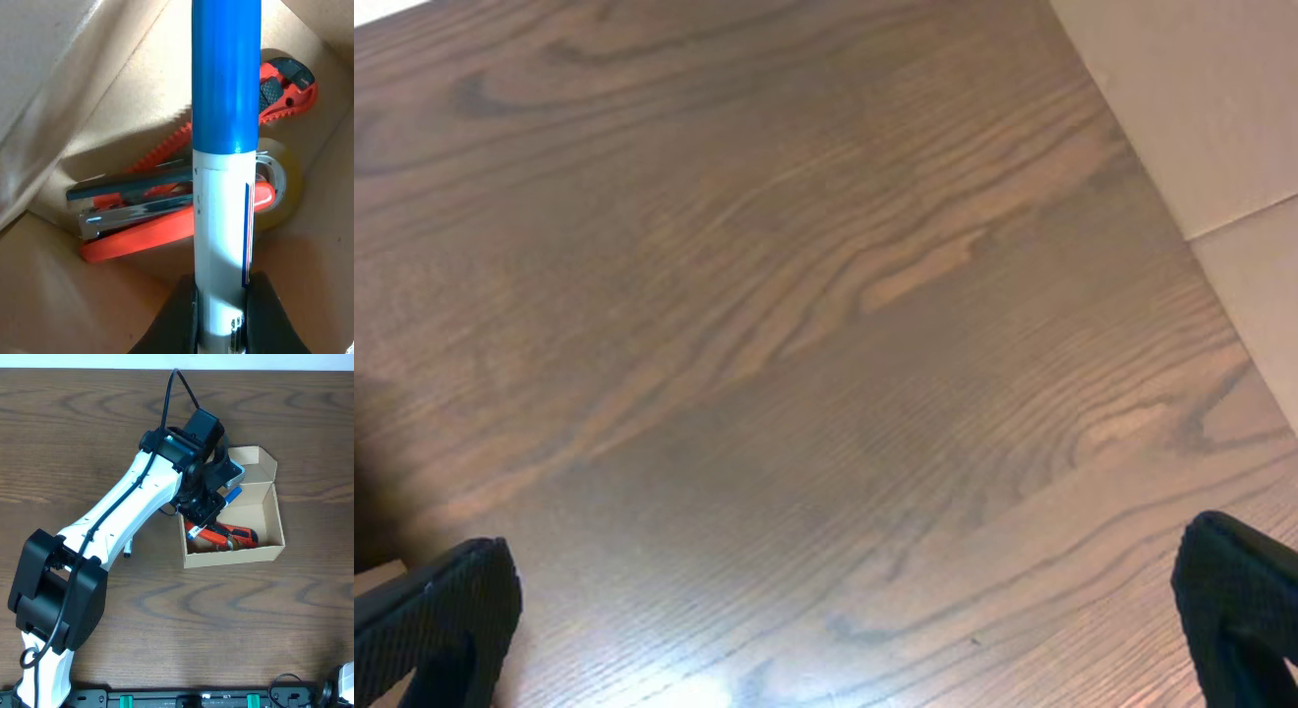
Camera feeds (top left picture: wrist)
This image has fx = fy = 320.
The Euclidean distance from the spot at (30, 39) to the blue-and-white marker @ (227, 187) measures 6.5 cm.
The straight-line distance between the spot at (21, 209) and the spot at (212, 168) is 13.2 cm.
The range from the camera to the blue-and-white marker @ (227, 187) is 7.1 cm.
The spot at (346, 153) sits 17.7 cm from the camera.
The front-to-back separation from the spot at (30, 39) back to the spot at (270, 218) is 9.8 cm.
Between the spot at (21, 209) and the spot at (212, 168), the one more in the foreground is the spot at (212, 168).
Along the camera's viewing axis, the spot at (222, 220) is 7.3 cm out.
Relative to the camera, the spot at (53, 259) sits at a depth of 15.9 cm.
